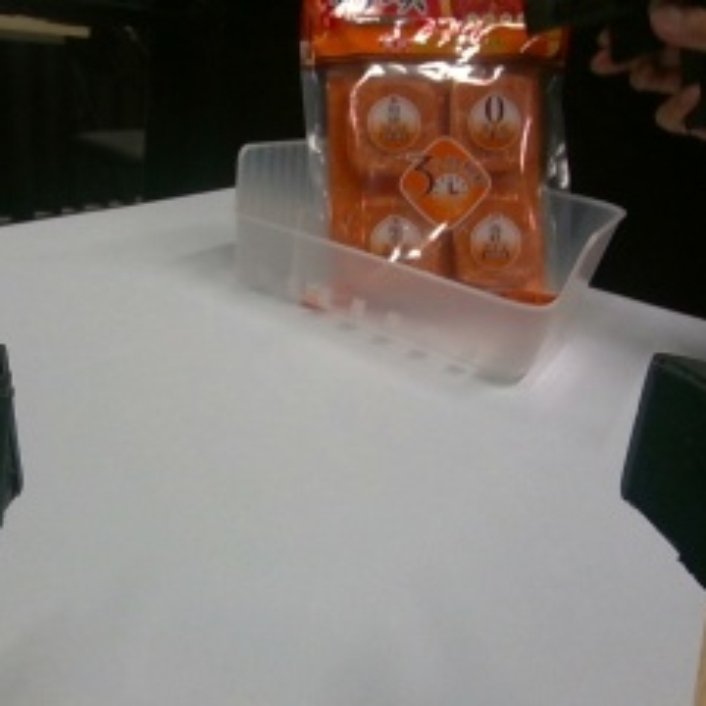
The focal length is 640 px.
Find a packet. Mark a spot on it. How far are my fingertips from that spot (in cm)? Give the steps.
Where the fingertips would meet: pixel (320, 390), depth ≈ 11.2 cm
Packet: pixel (433, 80), depth ≈ 41.4 cm
Forward = object depth - fingertip depth = 41.4 - 11.2 = 30.2 cm
Right of the fingertips ≈ 10.4 cm
Down from the fingertips ≈ -18.4 cm
Straight-line distance = sqrt(forward^2 + right^2 + down^2) = sqrt(30.2^2 + 10.4^2 + (-18.4)^2) = 36.9 cm
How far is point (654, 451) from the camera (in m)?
0.086
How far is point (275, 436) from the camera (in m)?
0.294
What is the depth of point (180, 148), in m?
1.524
